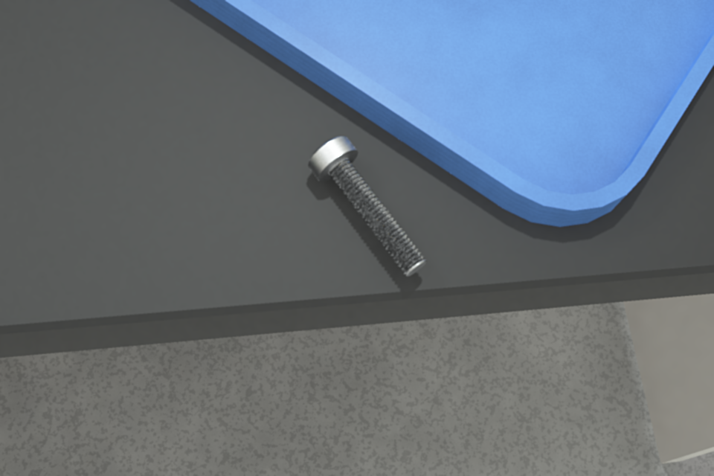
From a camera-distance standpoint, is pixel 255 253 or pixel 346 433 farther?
pixel 346 433

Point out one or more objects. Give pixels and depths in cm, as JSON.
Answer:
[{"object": "bolt", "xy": [364, 200], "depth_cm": 27.8}]

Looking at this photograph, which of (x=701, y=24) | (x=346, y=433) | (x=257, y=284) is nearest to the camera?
(x=257, y=284)

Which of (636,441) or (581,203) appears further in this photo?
(636,441)

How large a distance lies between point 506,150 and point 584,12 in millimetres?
64

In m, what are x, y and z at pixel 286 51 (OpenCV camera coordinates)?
(-0.023, -0.060, 0.297)

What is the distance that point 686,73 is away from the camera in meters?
0.312

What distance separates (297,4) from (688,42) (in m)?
0.137

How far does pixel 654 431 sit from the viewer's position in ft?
2.939

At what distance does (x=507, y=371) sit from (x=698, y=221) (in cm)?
62.0

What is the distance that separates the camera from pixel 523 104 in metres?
0.305

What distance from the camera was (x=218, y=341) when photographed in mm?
883

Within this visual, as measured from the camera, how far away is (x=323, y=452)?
0.856 meters

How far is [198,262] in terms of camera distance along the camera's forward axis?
0.906 feet

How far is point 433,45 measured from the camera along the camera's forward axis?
12.18 inches

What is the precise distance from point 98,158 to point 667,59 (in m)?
0.194

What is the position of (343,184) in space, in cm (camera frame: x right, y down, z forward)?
(-0.4, -1.6, 28.0)

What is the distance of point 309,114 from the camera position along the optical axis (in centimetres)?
29.8
